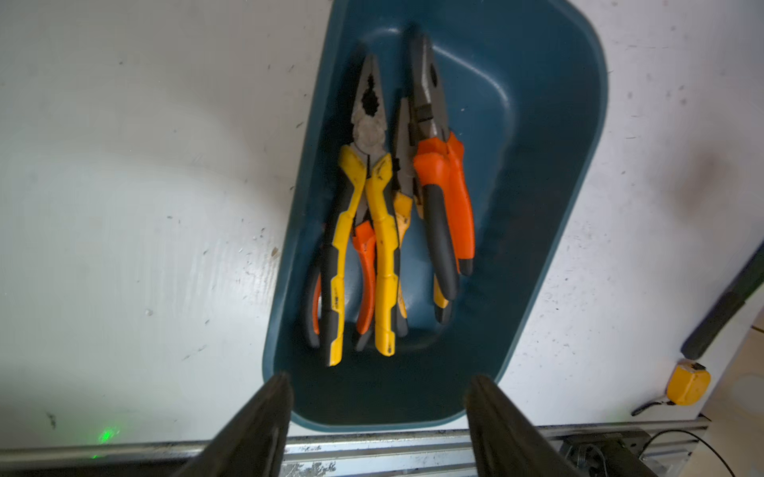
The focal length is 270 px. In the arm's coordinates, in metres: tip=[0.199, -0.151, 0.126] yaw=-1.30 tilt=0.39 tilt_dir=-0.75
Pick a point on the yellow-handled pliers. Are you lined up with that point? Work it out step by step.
Yellow-handled pliers: at (364, 156)
Where the gripper would land: (340, 294)
Gap right in the image ≈ 0.021 m
Gap up in the image ≈ 0.075 m
Image right, in the arm's axes = (cos(yaw), sin(yaw)) = (cos(-1.30), sin(-1.30)) = (0.267, -0.964)
Image up, in the arm's axes = (-sin(yaw), cos(yaw)) = (0.964, 0.267)
Move = gap right * image right + gap up * image up = 0.021 * (0.267, -0.964) + 0.075 * (0.964, 0.267) = (0.078, 0.000) m
Goal = tip + move = (0.199, -0.151) + (0.078, 0.000) = (0.277, -0.151) m
Distance to move = sqrt(0.078^2 + 0.000^2) = 0.078 m
Lined up (within 0.02 m)? 0.078 >= 0.02, so no
